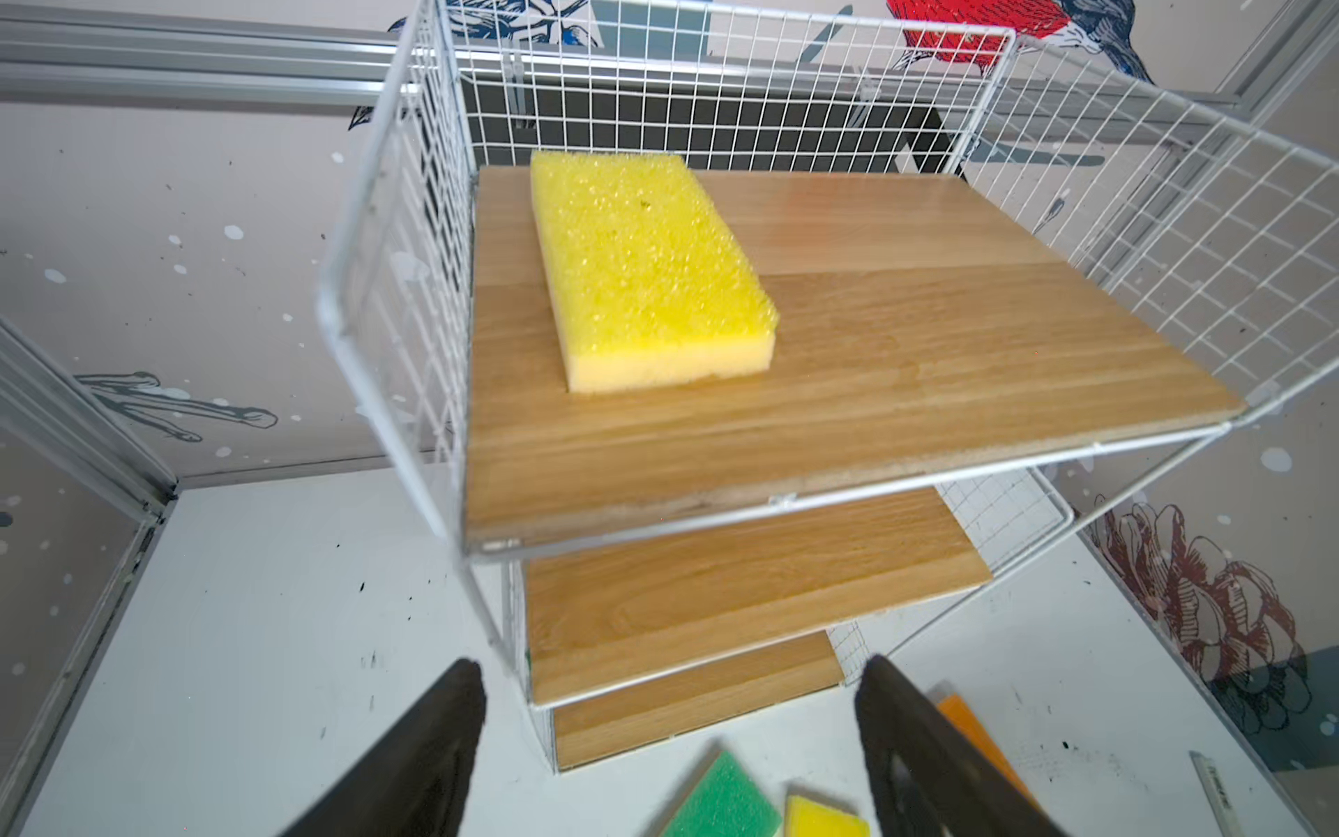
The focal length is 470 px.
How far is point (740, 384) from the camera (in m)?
0.160
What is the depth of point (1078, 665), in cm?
53.3
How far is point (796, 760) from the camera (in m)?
0.448
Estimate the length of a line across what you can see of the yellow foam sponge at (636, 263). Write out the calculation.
Physical size ≈ 6.9 cm
Opposite edges: (547, 276), (742, 249)
Size in pixels = sqrt((742 - 547)^2 + (276 - 249)^2) = 197 px
